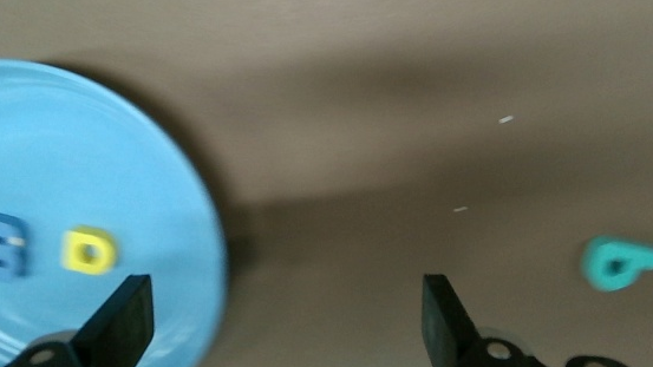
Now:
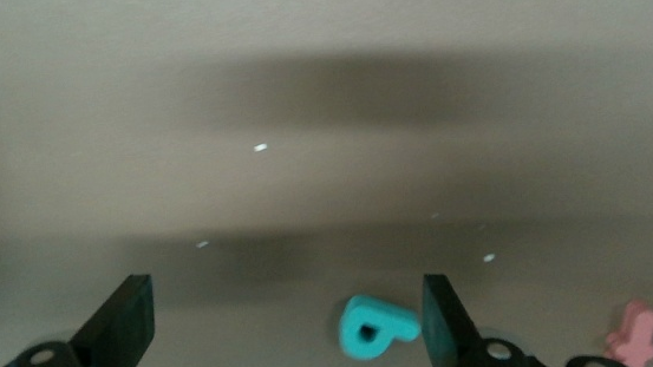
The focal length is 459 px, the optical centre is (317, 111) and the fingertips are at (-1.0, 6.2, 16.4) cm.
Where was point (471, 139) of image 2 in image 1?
out of view
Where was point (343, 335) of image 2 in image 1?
[590, 272]
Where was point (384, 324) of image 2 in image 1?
[631, 257]
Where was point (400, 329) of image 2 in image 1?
[647, 260]
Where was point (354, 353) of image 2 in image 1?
[605, 286]
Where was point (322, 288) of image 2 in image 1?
[563, 233]
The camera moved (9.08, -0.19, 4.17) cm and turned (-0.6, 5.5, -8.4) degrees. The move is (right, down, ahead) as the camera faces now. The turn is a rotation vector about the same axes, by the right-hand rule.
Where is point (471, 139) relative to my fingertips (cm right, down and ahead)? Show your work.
Match in image 1: out of view, so can't triangulate
Depth by eye ≈ 18.4 cm
Right of the camera = (x - centre x) × depth / focal length = (471 - 317) × 18.4 / 459 = 6.2 cm
Down from the camera = (y - centre y) × depth / focal length = (139 - 111) × 18.4 / 459 = 1.1 cm
Offset = (right, down, depth) - fingertips = (6.2, 1.1, 18.4) - (-1.0, 6.2, 16.4) = (7.2, -5.1, 2.0) cm
Between the fingers? no
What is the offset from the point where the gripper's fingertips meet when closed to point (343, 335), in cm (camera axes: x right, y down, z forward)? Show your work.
Match in image 1: (590, 272)
Lens distortion: small
With the camera's turn undone = (590, 272) rotated by (0.6, -5.5, 8.4) degrees = (508, 292)
Parallax in x = 508 - 343 = 165 px
Pixels from centre = 508 - 317 = 191 px
Depth = (focal length × move right - pixels from centre × move ahead) / parallax = (459 × 9.08 - 191 × 4.17) / 165 = (4167.72 - 796.47) / 165 = 3371.25 / 165 = 20.4 cm
Right of the camera ≈ 1.1 cm
Down from the camera ≈ 10.1 cm
Offset = (right, down, depth) - fingertips = (1.1, 10.1, 20.4) - (-1.0, 6.2, 16.4) = (2.1, 3.9, 4.0) cm
Between the fingers? no
